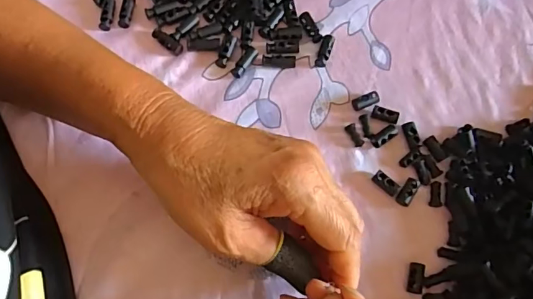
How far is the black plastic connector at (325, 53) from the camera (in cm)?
34.2
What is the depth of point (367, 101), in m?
0.33
